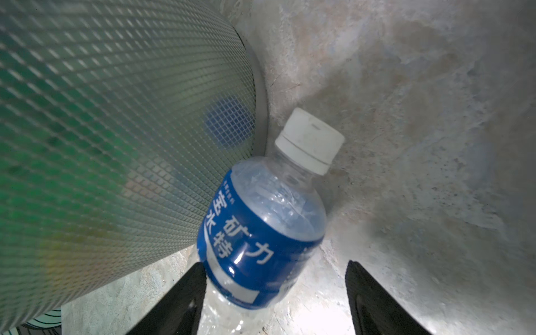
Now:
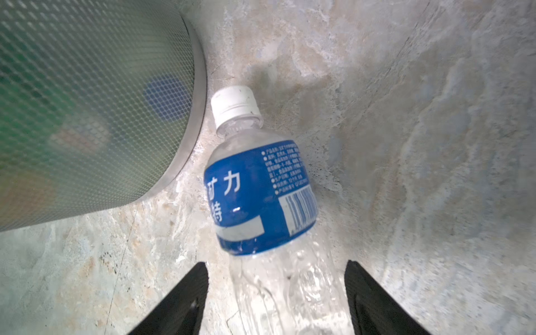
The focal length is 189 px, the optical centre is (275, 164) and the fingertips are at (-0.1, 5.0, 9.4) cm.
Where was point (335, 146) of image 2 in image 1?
[480, 158]
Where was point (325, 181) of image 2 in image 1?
[466, 212]
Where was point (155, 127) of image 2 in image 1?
[221, 161]
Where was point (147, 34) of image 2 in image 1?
[203, 59]
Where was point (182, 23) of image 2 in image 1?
[238, 38]
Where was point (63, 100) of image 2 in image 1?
[126, 152]
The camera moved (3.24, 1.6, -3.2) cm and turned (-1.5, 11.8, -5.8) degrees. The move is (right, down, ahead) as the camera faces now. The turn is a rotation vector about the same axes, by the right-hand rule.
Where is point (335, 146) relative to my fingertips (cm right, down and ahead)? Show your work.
In image 1: (480, 158)
Lens distortion: small
Corrected for the turn = (480, 158) rotated by (1.5, -11.8, 5.8) degrees = (410, 170)
Shift in x = 410 − 335 = 75 px
Pixels from centre = 410 − 275 = 135 px
Depth = (focal length × move right − pixels from centre × move ahead) / shift = (189 × 3.24 − 135 × (-3.2)) / 75 = (612.36 − (-432)) / 75 = 1044.36 / 75 = 13.9 cm
Right of the camera ≈ 4.5 cm
Down from the camera ≈ -1.2 cm
Offset = (right, down, depth) − fingertips = (4.5, -1.2, 13.9) − (-0.1, 5.0, 9.4) = (4.6, -6.2, 4.5) cm
Would the fingertips close on that exact spot? no
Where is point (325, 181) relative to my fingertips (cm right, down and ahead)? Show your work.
In image 1: (466, 212)
Lens distortion: small
Corrected for the turn = (466, 212) rotated by (1.5, -11.8, 5.8) degrees = (395, 214)
Shift in x = 395 − 325 = 70 px
Pixels from centre = 395 − 275 = 120 px
Depth = (focal length × move right − pixels from centre × move ahead) / shift = (189 × 3.24 − 120 × (-3.2)) / 70 = (612.36 − (-384)) / 70 = 996.36 / 70 = 14.2 cm
Right of the camera = (x − centre x) × depth / focal length = (325 − 275) × 14.2 / 189 = 3.8 cm
Down from the camera = (y − centre y) × depth / focal length = (181 − 164) × 14.2 / 189 = 1.3 cm
Offset = (right, down, depth) − fingertips = (3.8, 1.3, 14.2) − (-0.1, 5.0, 9.4) = (3.9, -3.7, 4.8) cm
Would the fingertips close on that exact spot? no
